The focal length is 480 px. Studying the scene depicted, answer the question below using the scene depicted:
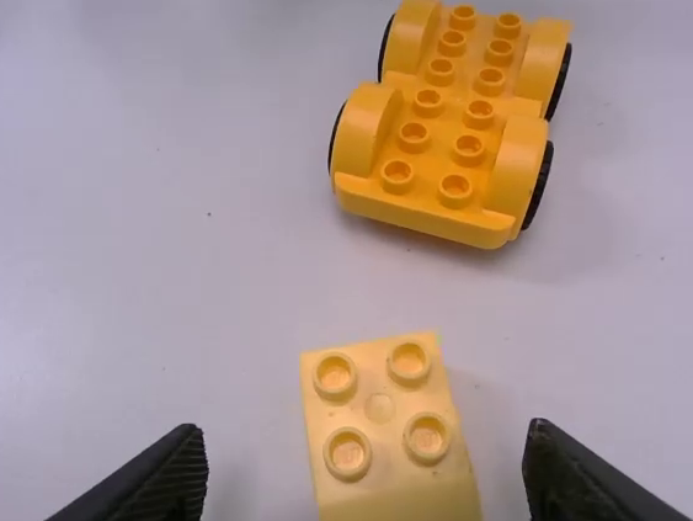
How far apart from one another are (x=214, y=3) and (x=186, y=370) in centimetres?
17.6

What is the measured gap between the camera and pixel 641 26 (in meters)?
0.201

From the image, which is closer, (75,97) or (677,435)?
(677,435)

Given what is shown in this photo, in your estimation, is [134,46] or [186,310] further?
[134,46]

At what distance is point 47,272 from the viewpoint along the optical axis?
14.7 centimetres

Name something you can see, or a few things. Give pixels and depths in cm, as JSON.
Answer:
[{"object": "pale block", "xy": [382, 407], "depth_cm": 9.8}]

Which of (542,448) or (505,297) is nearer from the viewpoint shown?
(542,448)

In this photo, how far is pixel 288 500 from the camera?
11.0 centimetres

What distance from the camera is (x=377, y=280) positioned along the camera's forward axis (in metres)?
0.140

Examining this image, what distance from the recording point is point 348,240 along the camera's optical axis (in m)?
0.148

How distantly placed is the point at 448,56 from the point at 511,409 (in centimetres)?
11.3

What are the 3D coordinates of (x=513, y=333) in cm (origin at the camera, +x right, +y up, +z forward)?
(4.5, -2.0, 12.9)

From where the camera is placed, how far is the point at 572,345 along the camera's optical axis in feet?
0.416

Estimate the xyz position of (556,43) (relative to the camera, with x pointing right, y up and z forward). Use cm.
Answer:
(6.4, 6.6, 14.6)

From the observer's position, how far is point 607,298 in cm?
13.4

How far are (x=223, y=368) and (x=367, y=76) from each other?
125 mm

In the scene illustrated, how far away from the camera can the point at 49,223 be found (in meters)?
0.158

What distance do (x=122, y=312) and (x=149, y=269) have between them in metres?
0.015
